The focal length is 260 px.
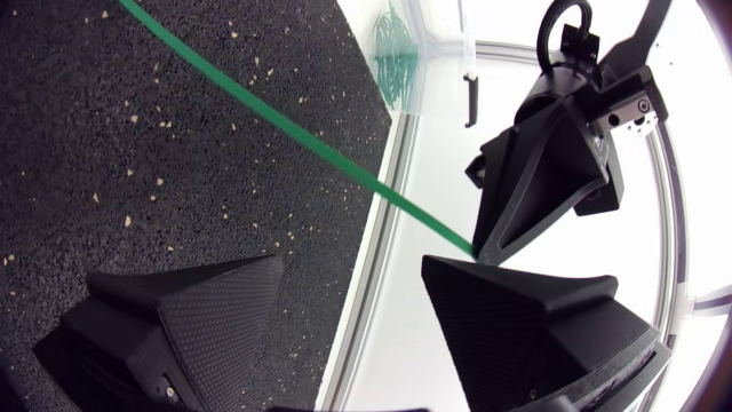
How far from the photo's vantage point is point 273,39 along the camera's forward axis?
0.19 meters

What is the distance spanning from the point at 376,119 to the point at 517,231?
0.37m

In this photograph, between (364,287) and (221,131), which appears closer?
(221,131)

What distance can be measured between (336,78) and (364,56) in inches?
4.43

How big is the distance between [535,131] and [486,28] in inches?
27.72

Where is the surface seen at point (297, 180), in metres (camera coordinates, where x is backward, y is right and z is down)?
(-0.259, -0.058, -0.013)

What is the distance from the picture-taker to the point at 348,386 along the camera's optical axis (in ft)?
1.37

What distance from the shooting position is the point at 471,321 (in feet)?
0.22

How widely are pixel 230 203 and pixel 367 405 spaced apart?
52.0 cm

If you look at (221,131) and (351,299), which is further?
(351,299)

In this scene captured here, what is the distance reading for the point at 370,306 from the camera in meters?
0.47

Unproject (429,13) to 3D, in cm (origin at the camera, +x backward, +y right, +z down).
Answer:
(-35.8, 12.8, -31.0)

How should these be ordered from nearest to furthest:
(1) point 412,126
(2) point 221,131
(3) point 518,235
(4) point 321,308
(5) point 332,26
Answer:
1. (3) point 518,235
2. (2) point 221,131
3. (5) point 332,26
4. (4) point 321,308
5. (1) point 412,126

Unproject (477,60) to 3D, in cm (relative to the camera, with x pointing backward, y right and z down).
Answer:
(-64.8, 36.8, -40.1)

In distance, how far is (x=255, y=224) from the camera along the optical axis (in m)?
0.21

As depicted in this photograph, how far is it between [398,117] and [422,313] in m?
0.44

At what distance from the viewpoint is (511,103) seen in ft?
1.84

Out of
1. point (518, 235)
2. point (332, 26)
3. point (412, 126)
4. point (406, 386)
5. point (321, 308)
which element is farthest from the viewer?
point (412, 126)

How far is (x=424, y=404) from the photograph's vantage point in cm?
38.4

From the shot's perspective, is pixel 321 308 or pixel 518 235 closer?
pixel 518 235

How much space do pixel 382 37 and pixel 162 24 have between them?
359mm

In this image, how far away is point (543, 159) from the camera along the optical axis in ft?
0.33

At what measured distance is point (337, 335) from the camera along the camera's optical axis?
0.43 metres
